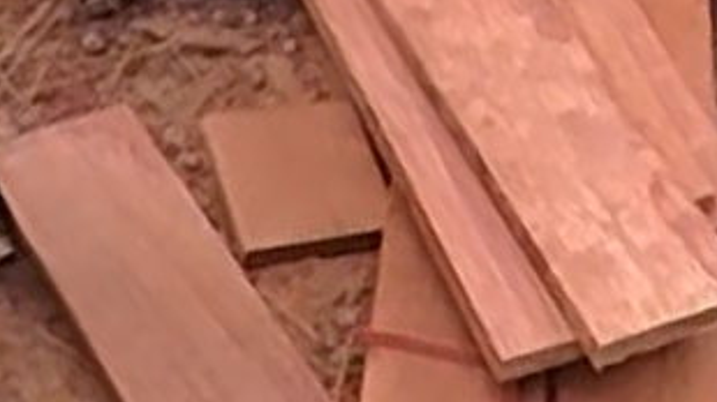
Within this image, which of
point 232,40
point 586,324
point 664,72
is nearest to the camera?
point 586,324

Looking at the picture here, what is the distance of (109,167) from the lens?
0.66 meters

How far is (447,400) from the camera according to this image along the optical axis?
581 mm

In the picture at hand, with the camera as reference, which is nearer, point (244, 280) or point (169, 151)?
point (244, 280)

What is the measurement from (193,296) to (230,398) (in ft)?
0.16

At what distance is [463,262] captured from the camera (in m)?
0.56

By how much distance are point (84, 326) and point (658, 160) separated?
0.716ft

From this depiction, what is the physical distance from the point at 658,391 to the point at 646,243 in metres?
0.06

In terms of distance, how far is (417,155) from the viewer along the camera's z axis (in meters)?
0.59

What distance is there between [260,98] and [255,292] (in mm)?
118

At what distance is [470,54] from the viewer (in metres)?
0.61

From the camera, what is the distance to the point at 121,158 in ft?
2.19

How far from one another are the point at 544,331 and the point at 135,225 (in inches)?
7.03

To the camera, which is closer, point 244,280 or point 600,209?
point 600,209

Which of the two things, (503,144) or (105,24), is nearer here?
(503,144)

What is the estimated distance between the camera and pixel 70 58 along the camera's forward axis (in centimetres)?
72.4

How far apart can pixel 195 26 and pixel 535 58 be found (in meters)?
0.19

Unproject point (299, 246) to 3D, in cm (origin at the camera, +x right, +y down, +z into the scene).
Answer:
(-2.3, 1.8, 64.5)

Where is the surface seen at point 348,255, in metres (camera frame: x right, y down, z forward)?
(-0.004, 0.021, 0.643)

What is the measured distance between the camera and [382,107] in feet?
2.00

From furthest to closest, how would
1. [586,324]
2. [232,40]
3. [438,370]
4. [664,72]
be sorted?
[232,40]
[664,72]
[438,370]
[586,324]

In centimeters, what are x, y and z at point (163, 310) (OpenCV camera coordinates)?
(-7.1, 4.0, 60.9)

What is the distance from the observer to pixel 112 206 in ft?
2.12
